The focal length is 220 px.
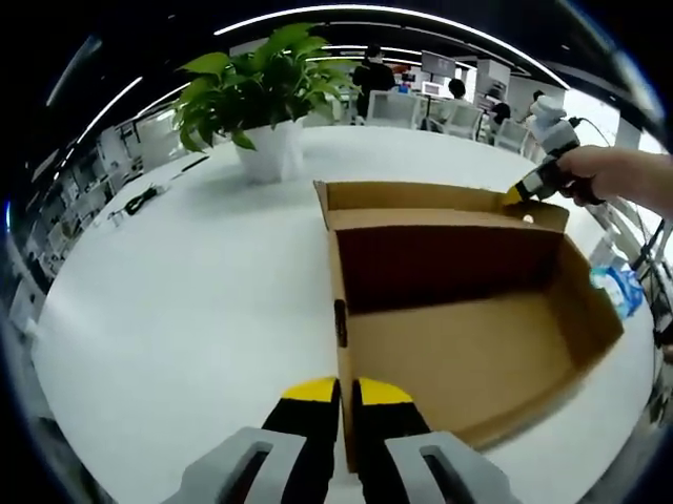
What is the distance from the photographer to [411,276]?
200mm

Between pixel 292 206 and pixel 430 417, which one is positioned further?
pixel 292 206

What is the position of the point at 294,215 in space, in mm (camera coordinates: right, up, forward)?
(-82, 94, 332)

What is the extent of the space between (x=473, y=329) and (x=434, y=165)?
46.4cm

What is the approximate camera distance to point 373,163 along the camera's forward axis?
18.81 inches

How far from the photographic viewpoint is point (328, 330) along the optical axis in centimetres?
20.8

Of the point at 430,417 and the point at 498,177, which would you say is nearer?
the point at 430,417

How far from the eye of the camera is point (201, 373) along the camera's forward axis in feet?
0.563

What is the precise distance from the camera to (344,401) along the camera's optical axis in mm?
89

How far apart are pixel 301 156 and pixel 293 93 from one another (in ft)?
0.517

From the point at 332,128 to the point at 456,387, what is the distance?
3.048 feet

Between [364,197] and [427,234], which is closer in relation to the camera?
[427,234]

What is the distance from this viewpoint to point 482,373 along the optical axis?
15.9 cm

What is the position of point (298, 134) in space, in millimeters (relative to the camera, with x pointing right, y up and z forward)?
(-97, 280, 368)

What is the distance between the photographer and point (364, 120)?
172.9cm

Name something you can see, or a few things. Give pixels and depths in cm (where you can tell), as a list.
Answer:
- box (463, 315): 20.2 cm
- potted plant (262, 89)
- white table (188, 305): 22.4 cm

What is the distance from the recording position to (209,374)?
17.3 cm

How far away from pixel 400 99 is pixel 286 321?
2093 millimetres
